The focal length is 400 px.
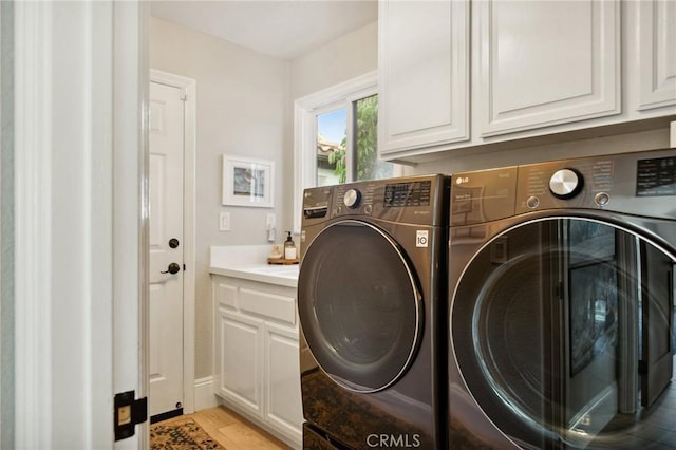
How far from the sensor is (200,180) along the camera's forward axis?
2639 mm

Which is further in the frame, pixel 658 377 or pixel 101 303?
pixel 658 377

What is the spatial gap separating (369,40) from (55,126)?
232 centimetres

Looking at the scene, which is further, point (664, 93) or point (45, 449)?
point (664, 93)

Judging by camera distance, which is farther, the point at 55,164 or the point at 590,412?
the point at 590,412

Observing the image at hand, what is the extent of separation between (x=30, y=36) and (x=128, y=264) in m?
0.26

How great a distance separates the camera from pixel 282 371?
80.4 inches

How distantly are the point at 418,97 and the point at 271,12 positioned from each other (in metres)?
1.25

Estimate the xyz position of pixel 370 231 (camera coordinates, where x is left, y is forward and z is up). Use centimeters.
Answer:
(-11, 132, -2)

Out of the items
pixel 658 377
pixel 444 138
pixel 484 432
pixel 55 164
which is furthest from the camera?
pixel 444 138

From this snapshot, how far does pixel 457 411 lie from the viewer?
43.1 inches

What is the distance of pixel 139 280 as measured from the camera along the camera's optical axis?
18.9 inches

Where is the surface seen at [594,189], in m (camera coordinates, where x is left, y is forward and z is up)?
(-0.56, 0.88, 0.08)

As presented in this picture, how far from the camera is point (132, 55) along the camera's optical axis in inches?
18.4

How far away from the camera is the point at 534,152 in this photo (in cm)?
161

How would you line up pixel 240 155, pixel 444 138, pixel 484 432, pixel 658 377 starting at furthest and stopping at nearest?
pixel 240 155, pixel 444 138, pixel 484 432, pixel 658 377

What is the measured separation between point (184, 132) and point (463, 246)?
6.94 ft

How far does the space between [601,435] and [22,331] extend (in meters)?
1.10

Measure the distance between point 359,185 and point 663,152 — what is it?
2.69ft

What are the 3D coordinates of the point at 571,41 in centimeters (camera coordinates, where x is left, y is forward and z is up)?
(-72, 123, 56)

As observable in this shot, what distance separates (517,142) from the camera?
1.53m

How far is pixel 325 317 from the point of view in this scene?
148 cm

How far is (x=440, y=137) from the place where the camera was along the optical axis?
1583 millimetres
